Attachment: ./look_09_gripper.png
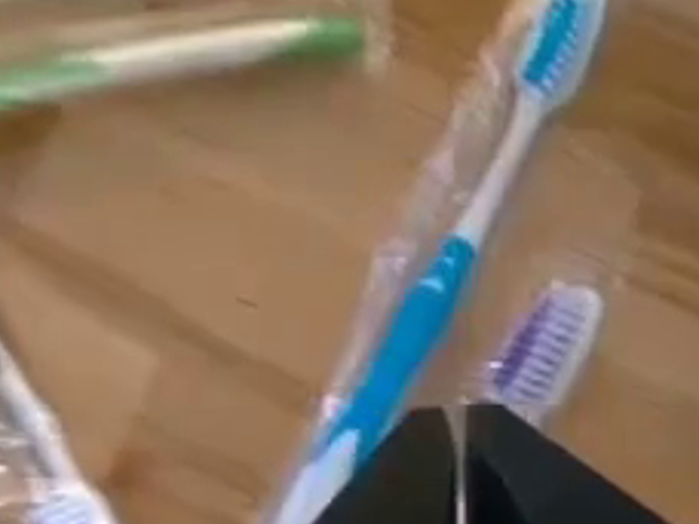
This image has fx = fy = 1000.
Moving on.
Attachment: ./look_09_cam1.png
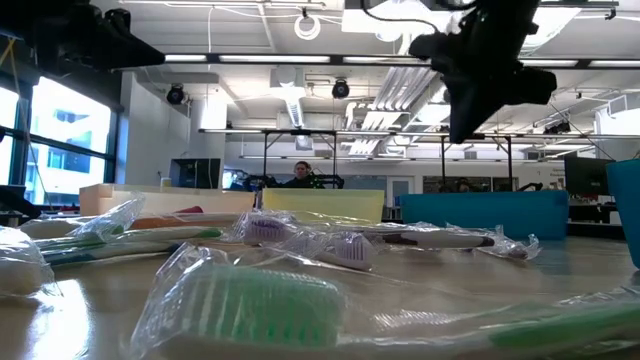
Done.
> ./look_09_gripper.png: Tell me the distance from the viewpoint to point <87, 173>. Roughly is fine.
24 cm
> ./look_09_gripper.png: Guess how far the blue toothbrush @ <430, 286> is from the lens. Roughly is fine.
22 cm
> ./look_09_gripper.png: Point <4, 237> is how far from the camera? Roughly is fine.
24 cm
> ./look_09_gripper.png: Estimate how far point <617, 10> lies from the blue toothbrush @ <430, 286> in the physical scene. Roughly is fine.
7 cm
